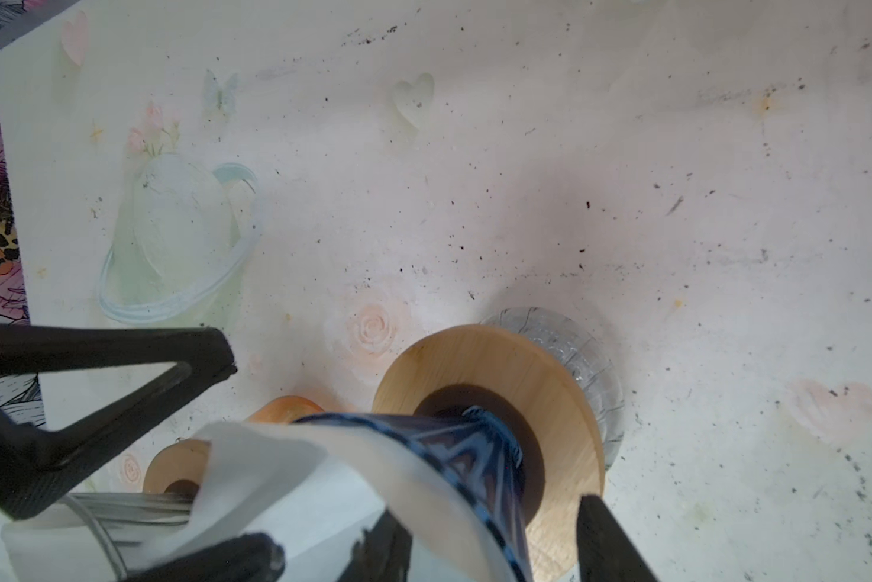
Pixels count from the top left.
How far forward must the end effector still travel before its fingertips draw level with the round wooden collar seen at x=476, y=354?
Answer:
Approx. 2.5 inches.
